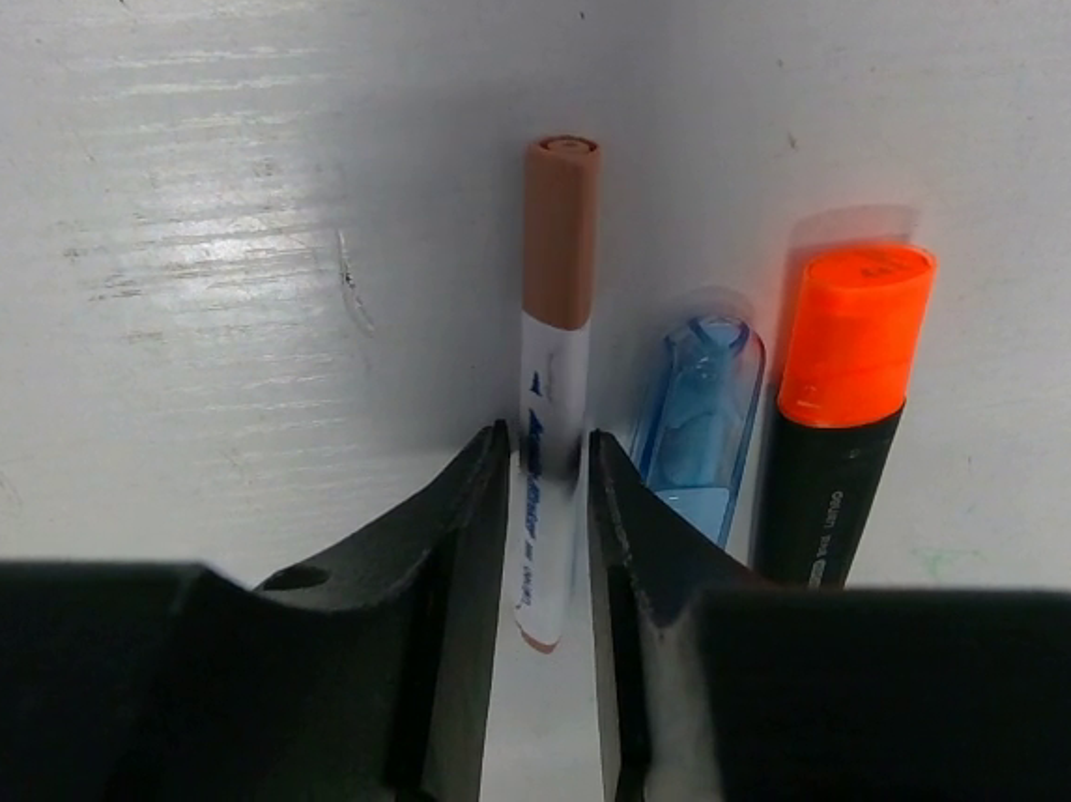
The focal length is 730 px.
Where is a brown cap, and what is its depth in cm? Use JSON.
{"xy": [563, 165], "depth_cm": 11.5}
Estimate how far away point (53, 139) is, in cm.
10.5
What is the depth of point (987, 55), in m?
0.13
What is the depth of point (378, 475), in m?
0.15
